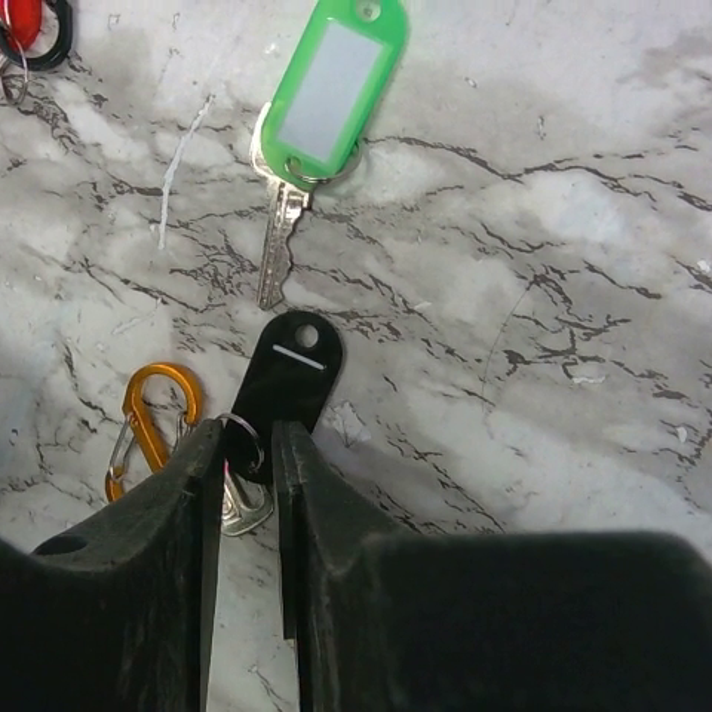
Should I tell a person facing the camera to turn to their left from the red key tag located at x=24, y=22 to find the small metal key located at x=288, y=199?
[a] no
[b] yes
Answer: b
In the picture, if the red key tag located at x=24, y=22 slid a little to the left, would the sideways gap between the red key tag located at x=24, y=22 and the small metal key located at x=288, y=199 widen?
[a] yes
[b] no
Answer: a
